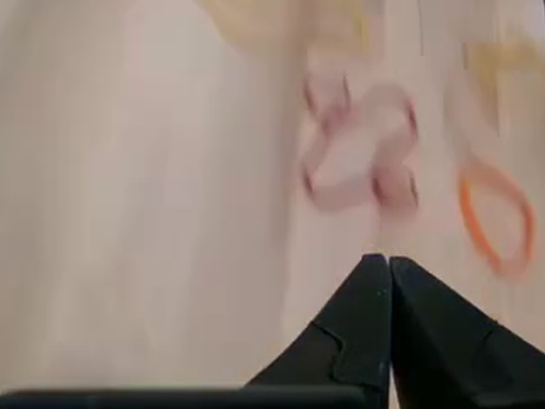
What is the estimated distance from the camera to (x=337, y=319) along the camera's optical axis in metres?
0.08

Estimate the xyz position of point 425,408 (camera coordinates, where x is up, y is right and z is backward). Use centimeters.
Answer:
(-2.8, 2.1, -7.5)

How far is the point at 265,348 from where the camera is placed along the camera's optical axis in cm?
24.3

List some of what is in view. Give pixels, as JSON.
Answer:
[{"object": "red band", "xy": [360, 150]}]

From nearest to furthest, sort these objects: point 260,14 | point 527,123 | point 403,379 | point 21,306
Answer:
point 403,379 → point 21,306 → point 260,14 → point 527,123

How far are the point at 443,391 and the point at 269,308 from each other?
0.19 m

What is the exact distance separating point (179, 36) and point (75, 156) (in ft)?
0.27

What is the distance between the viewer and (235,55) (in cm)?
28.4

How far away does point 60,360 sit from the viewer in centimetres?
21.4

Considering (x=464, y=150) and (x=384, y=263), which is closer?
(x=384, y=263)

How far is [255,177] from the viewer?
0.876ft

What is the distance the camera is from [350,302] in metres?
0.08

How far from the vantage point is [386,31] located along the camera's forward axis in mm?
330

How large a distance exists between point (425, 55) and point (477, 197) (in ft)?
0.32

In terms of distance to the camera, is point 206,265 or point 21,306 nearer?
point 21,306

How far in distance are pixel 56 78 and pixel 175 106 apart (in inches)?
2.00

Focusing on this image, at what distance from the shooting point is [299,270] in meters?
0.26

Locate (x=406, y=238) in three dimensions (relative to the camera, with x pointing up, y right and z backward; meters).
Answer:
(-0.018, 0.072, -0.289)
